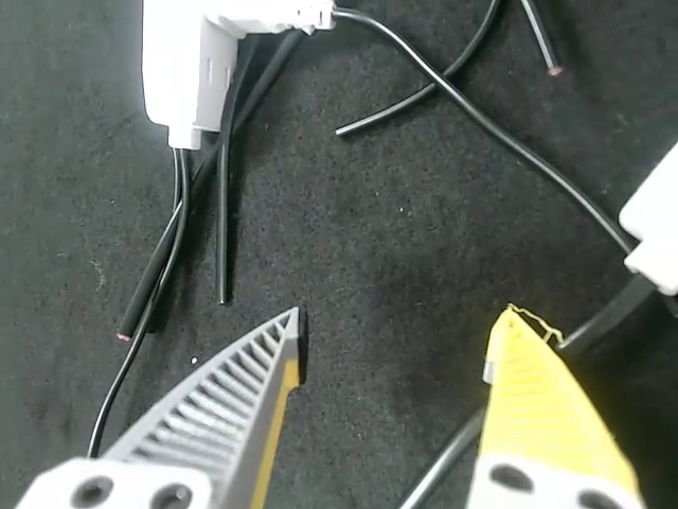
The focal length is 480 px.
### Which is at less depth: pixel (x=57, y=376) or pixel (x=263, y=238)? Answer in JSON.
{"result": "pixel (x=263, y=238)"}

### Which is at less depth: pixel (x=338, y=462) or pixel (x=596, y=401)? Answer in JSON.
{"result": "pixel (x=596, y=401)"}

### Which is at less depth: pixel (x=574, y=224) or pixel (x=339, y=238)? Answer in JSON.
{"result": "pixel (x=574, y=224)"}

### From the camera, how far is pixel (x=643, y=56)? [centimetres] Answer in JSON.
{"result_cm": 12.5}

